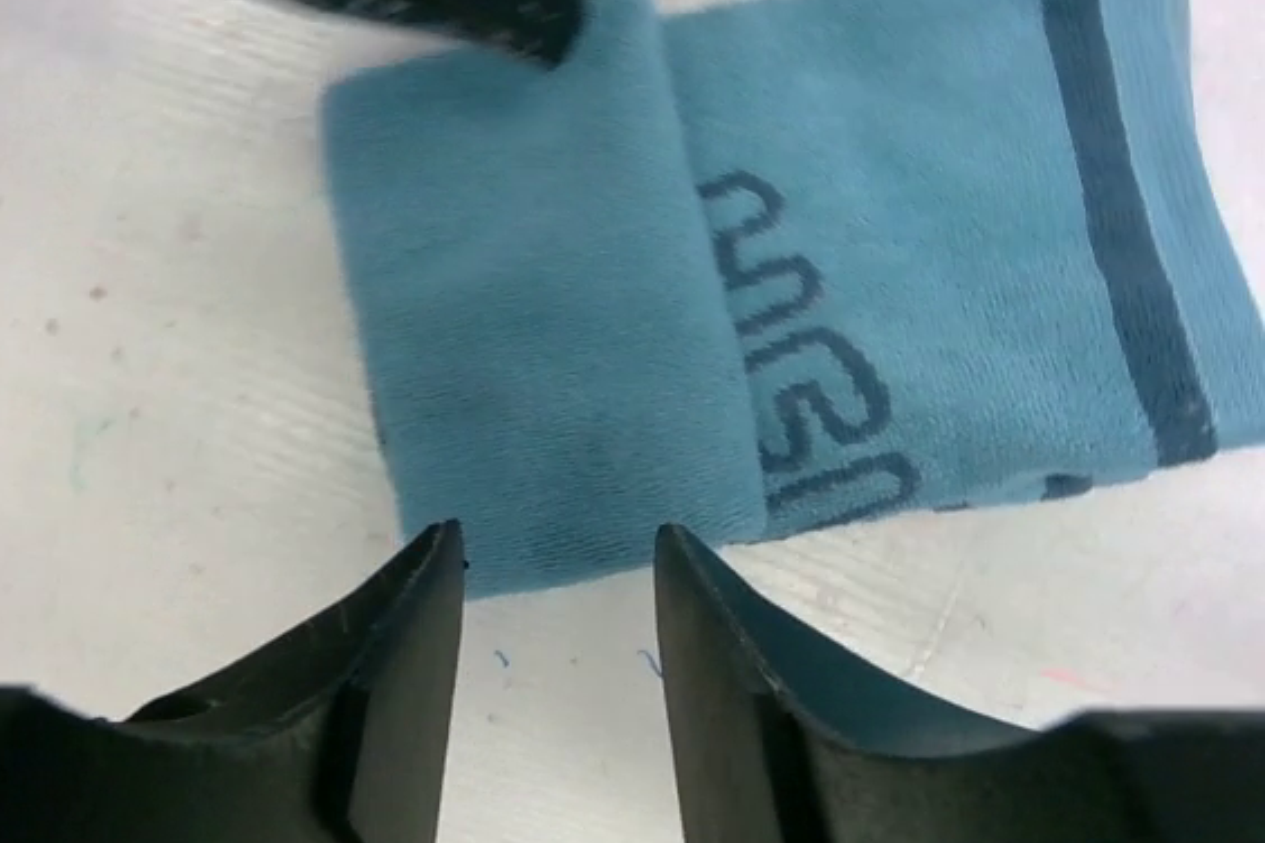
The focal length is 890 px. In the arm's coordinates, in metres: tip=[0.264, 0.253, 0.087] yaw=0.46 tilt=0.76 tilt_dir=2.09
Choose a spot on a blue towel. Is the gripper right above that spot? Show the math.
Blue towel: at (869, 247)
Spot straight below the gripper: (571, 493)
Error right in the image: about 0.066 m
Error up in the image: about 0.056 m
Image right, in the arm's axes = (cos(yaw), sin(yaw)) = (cos(0.46), sin(0.46)) = (0.896, 0.444)
Image up, in the arm's axes = (-sin(yaw), cos(yaw)) = (-0.444, 0.896)
Move = error right * image right + error up * image up = 0.066 * (0.896, 0.444) + 0.056 * (-0.444, 0.896) = (0.034, 0.079) m
New position = tip + move = (0.264, 0.253) + (0.034, 0.079) = (0.298, 0.332) m
Length of the move = sqrt(0.034^2 + 0.079^2) = 0.086 m
Lined up (within 0.02 m)? 0.086 >= 0.02, so no
